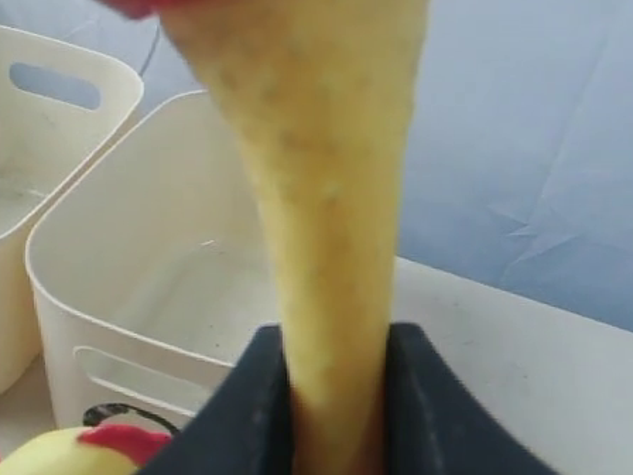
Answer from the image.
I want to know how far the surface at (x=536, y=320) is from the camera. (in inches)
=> 24.0
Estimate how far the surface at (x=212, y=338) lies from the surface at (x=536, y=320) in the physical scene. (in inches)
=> 11.0
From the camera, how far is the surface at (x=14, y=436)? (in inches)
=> 17.6
